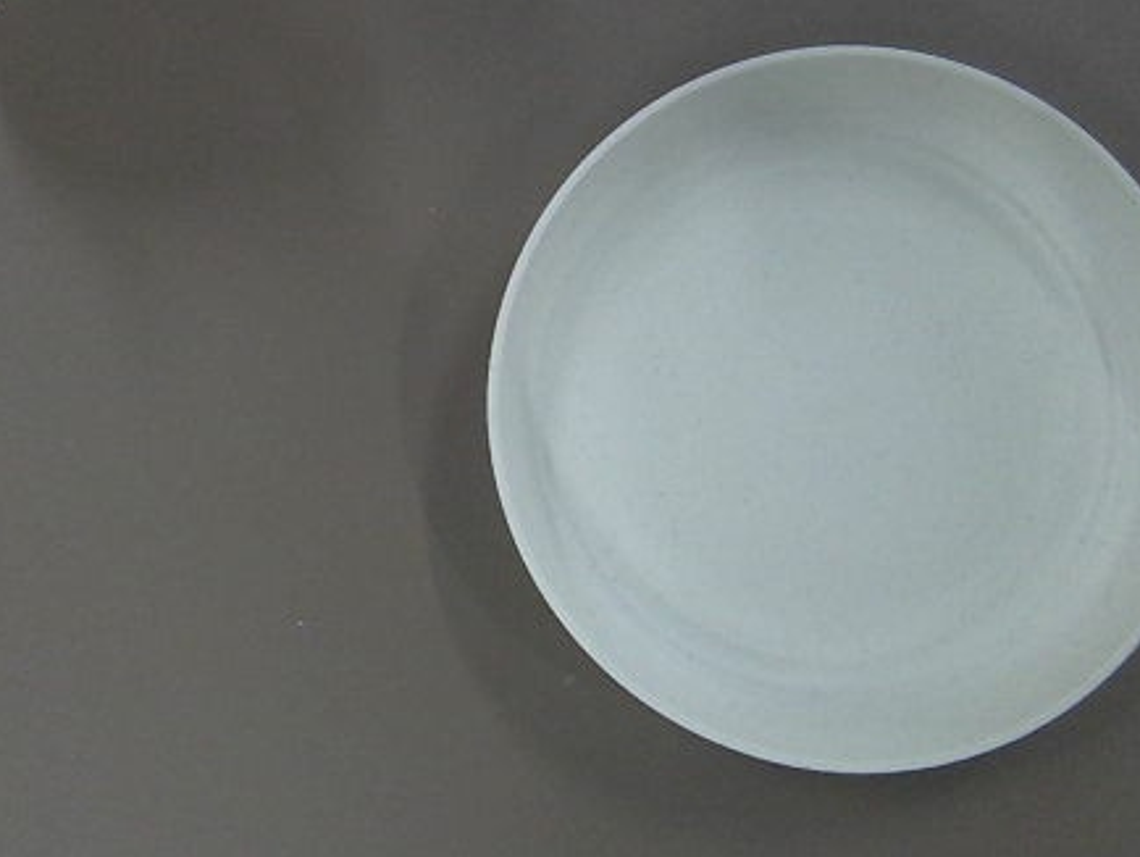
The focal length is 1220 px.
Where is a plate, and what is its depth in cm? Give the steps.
Pixel: (855, 379)
Edges: (853, 48), (853, 771)
Apparent span = 771 - 48 = 723 px
True span ≈ 20.3 cm
Depth = focal length × true span / apparent span = 1220 × 20.3 / 723 = 34.3 cm
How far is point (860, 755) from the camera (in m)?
0.342
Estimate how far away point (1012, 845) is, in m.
0.355
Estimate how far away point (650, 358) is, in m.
0.362
